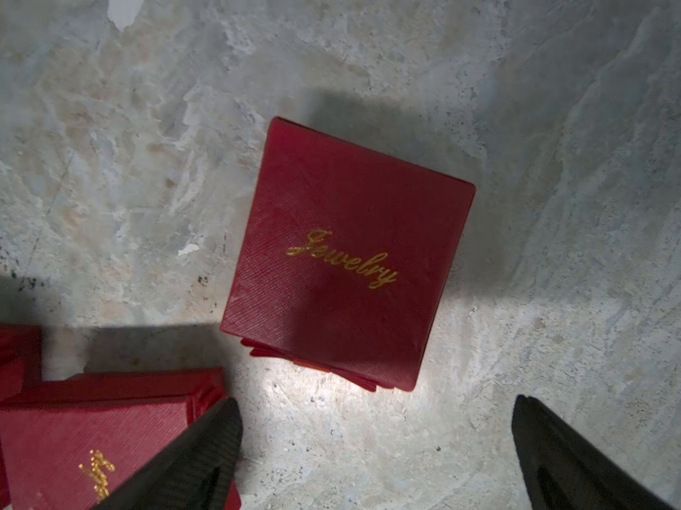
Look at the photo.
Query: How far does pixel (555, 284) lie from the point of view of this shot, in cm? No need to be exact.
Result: 14 centimetres
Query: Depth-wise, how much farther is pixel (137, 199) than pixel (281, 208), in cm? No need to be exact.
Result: 4 centimetres
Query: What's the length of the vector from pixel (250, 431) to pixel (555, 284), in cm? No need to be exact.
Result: 18 centimetres
